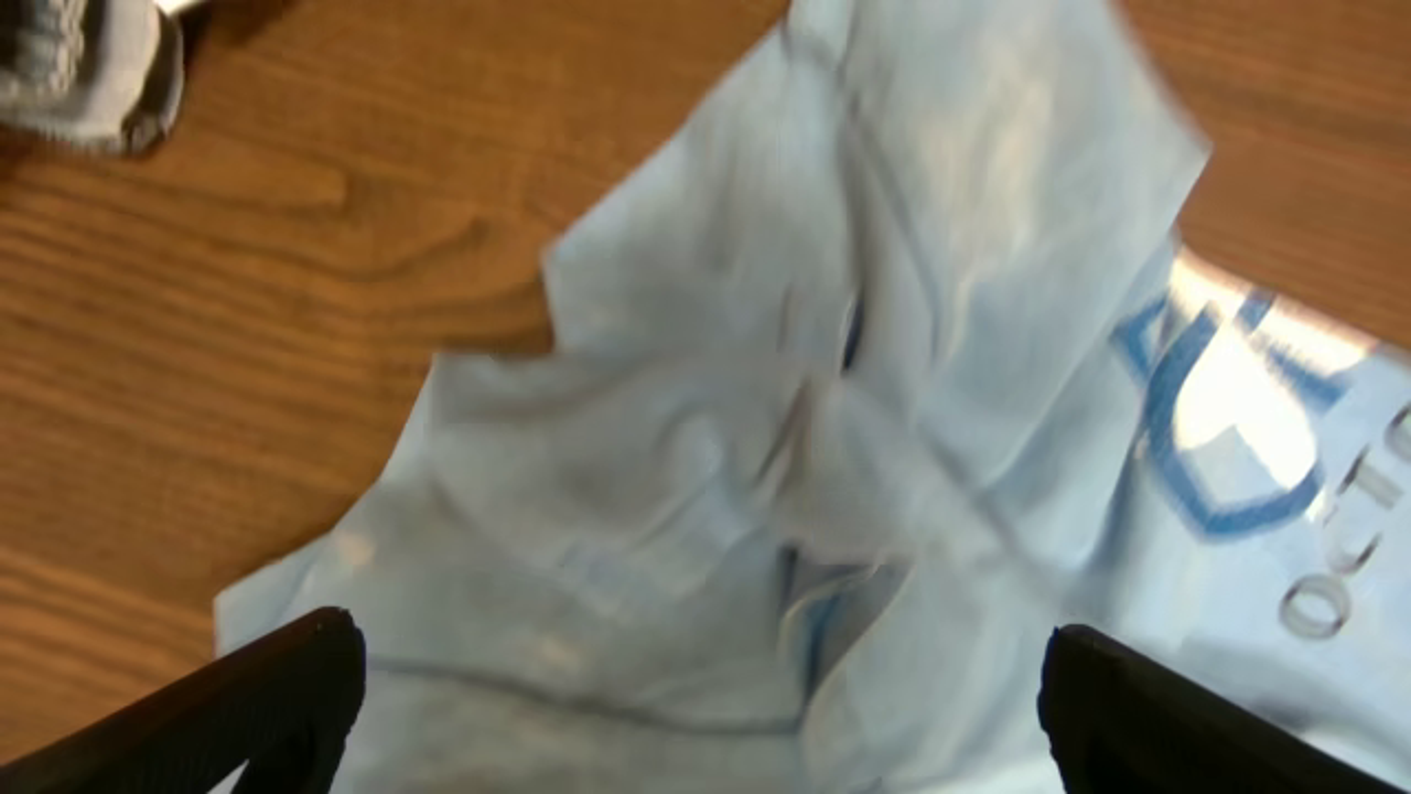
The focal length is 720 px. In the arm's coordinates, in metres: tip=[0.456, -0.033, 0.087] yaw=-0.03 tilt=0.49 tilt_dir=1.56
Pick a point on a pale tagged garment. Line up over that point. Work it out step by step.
Pale tagged garment: at (713, 559)
Where the gripper would land: (706, 542)
Error right in the picture ≈ 0.002 m
Error up in the picture ≈ -0.004 m
Picture right, in the arm's axes = (cos(yaw), sin(yaw)) = (cos(-0.03), sin(-0.03)) = (1.000, -0.030)
Picture up, in the arm's axes = (-sin(yaw), cos(yaw)) = (0.030, 1.000)
Move = error right × picture right + error up × picture up = 0.002 × (1.000, -0.030) + (-0.004) × (0.030, 1.000) = (0.002, -0.004) m
New position = tip + move = (0.456, -0.033) + (0.002, -0.004) = (0.458, -0.037) m
Length of the move = √(0.002² + (-0.004)²) = 0.004 m
Already lined up (within 0.02 m)? 0.004 < 0.02, so yes
